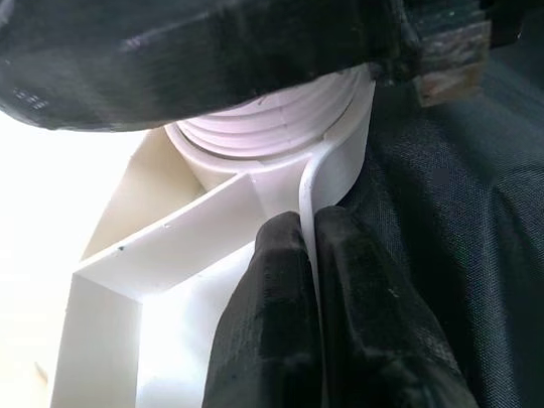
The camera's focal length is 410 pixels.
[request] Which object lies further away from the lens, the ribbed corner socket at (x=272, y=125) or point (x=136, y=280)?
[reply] point (x=136, y=280)
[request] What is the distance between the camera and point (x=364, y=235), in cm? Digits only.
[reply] 7.5
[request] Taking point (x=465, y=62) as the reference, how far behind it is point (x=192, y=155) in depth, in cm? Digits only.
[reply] 4.1
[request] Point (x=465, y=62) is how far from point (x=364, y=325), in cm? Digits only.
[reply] 4.2
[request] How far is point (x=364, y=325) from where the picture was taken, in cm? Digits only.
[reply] 5.8
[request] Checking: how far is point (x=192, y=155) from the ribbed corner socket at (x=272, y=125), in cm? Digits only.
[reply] 2.4
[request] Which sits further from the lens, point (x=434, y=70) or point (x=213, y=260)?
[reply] point (x=213, y=260)
